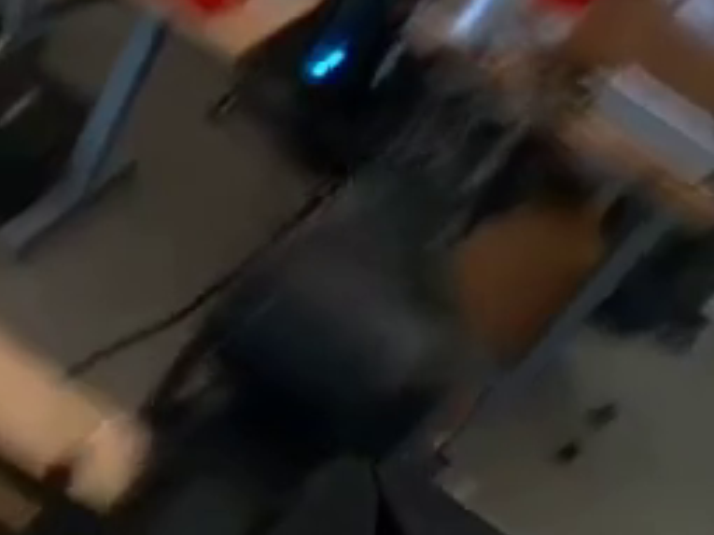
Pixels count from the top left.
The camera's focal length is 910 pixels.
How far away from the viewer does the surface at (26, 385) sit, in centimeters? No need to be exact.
Roughly 74cm from the viewpoint.

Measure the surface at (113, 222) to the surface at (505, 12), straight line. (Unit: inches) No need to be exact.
They're about 48in apart.

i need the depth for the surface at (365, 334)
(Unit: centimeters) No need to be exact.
29cm or so.

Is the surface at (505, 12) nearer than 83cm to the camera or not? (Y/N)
N.

